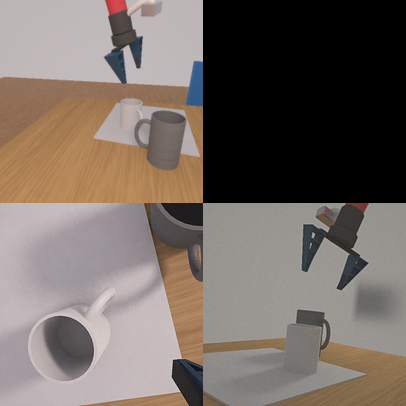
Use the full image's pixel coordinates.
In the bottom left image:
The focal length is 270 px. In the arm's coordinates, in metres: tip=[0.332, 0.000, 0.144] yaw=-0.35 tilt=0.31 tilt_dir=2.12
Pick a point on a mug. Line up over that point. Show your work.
Mug: at (70, 341)
Spot straight below the gripper: (119, 321)
Offset right in the picture ≈ -0.060 m
Offset up in the picture ≈ -0.024 m
Picture right, in the arm's axes = (cos(yaw), sin(yaw)) = (cos(-0.35), sin(-0.35)) = (0.939, -0.343)
Picture up, in the arm's axes = (-sin(yaw), cos(yaw)) = (0.343, 0.939)
Move = offset right * picture right + offset up * picture up = -0.060 * (0.939, -0.343) + (-0.024) * (0.343, 0.939) = (-0.065, -0.002) m
New position = tip + move = (0.332, 0.000) + (-0.065, -0.002) = (0.267, -0.002) m
Distance to move = sqrt((-0.065)^2 + (-0.002)^2) = 0.065 m
Already lined up (within 0.02 m)? 0.065 >= 0.02, so no
